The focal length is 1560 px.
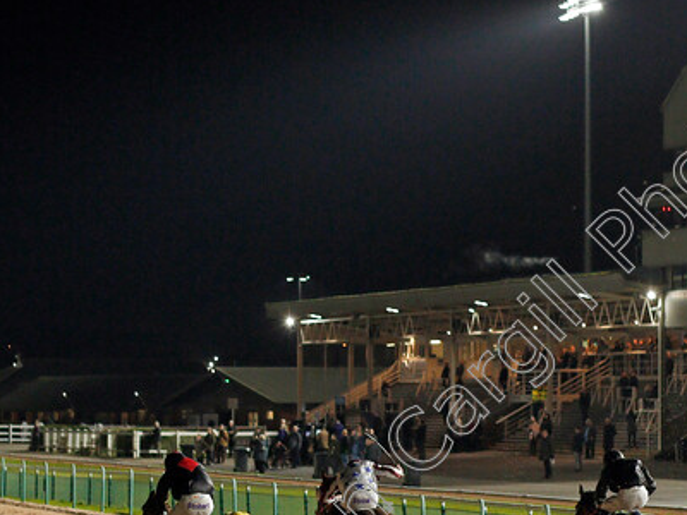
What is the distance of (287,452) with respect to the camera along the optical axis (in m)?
37.4

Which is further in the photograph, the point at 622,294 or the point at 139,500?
the point at 622,294

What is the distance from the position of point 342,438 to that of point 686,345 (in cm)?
1268

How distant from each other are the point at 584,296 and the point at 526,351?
7847 mm

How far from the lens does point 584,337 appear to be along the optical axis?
45335mm

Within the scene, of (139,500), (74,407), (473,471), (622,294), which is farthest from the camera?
(74,407)

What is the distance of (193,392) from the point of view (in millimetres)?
65387

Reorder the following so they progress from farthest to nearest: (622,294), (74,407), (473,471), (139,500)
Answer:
(74,407) > (622,294) > (473,471) > (139,500)

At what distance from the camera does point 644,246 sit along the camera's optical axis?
132ft

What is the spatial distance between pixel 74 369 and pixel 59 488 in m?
52.9

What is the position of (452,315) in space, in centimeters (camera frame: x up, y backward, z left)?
(-178, -4817, -337)

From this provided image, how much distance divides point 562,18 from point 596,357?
1224 centimetres

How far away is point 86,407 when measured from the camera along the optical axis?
6641 cm

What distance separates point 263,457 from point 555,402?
1228cm

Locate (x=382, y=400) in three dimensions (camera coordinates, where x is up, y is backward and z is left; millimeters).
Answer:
(-4703, -51250, -1270)

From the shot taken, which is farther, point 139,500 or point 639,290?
point 639,290

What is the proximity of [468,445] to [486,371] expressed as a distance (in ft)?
19.8

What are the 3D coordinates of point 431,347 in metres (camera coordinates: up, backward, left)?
(-3.19, -55.30, -3.13)

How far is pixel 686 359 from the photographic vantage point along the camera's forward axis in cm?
4083

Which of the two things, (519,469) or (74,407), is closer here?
(519,469)

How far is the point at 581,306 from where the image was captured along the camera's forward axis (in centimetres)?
4255

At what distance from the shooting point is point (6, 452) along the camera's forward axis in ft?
153

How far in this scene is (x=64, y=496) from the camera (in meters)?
25.7
